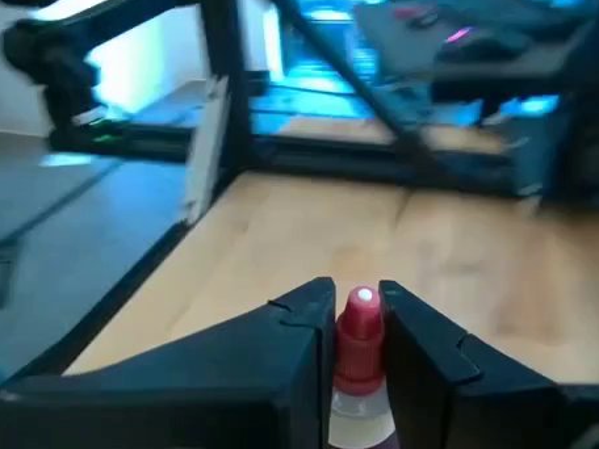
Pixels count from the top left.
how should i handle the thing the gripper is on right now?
grip it gently but firmly around the sides and keep it level so it doesn't slip or get squashed.
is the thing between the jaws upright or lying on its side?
upright
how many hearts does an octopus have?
an octopus has three hearts.
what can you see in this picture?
black gripper jaws, a small red-topped object, a light wooden surface, a dark frame
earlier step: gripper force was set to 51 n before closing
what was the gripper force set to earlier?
it was set to 51 n.
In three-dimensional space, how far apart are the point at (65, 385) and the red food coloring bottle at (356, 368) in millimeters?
61
